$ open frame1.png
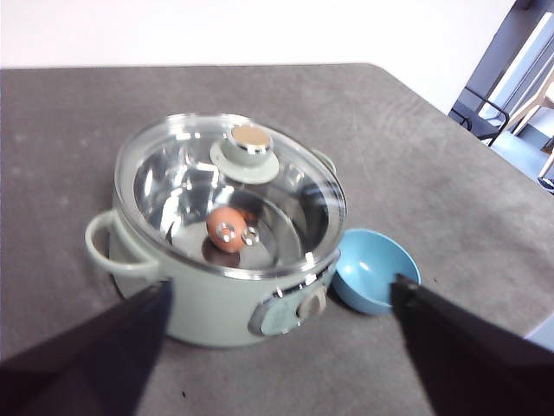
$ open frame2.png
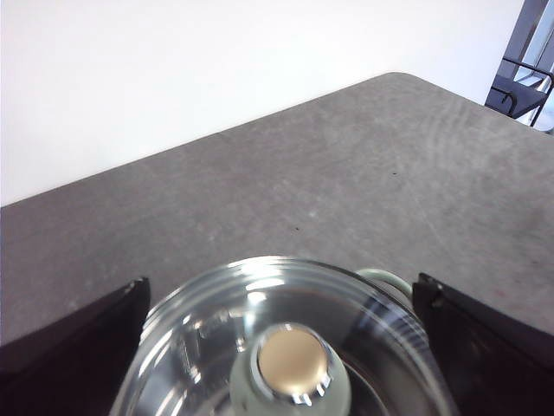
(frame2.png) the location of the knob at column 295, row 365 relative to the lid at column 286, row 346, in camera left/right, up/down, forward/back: 5 mm to the right, 8 mm down and 8 mm back
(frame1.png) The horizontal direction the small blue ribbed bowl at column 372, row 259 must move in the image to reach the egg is left.
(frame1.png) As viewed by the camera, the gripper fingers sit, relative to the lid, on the right.
